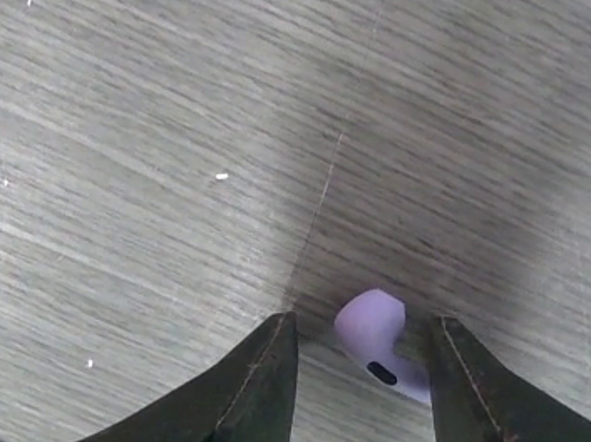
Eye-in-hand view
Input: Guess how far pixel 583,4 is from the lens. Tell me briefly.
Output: Roughly 0.13 meters.
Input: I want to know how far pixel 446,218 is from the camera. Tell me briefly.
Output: Close to 0.14 meters.
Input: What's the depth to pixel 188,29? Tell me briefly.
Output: The camera is 0.14 meters from pixel 188,29.
